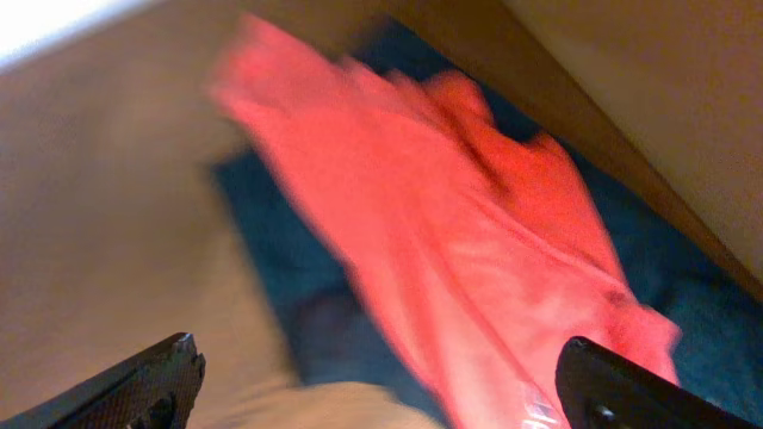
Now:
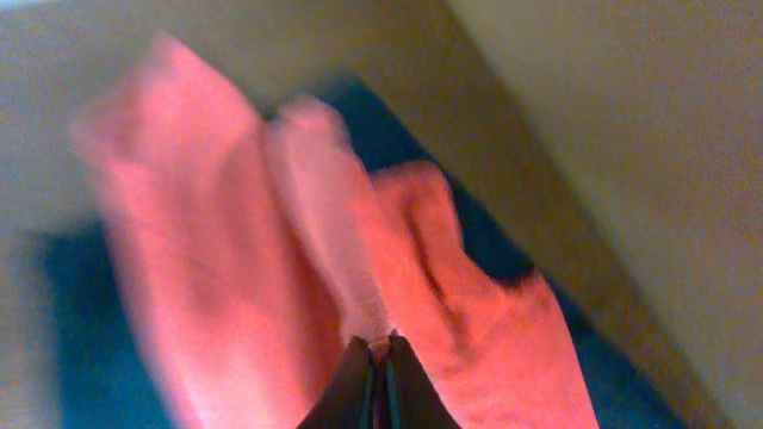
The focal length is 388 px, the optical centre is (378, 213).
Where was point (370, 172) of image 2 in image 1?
[419, 82]
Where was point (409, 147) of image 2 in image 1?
[440, 61]
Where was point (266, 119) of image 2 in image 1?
[332, 62]
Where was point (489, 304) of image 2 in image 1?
[518, 162]
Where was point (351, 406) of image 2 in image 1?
on the gripper
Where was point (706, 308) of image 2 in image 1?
[688, 138]
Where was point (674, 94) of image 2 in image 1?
out of view
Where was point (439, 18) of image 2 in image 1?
out of view
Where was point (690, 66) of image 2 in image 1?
out of view
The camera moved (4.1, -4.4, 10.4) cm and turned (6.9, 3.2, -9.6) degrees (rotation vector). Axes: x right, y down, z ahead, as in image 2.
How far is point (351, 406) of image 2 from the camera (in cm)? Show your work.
In image 1: it moves with the camera, so can't triangulate
Estimated depth ≈ 6.0 cm
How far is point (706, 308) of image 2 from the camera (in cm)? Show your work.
In image 1: (688, 138)
Lens distortion: small
Without the rotation = (688, 138) rotated by (-6.9, -3.2, 9.6) degrees = (656, 236)
Parallax in y = 236 - 308 = -72 px
Pixels from centre = 236 - 213 = 23 px
Depth = (focal length * move down - pixels from centre * move ahead) / parallax = (388 * (-4.4) - 23 * 10.4) / (-72) = (-1707.2 - 239.2) / (-72) = -1946.4 / (-72) = 27.0 cm
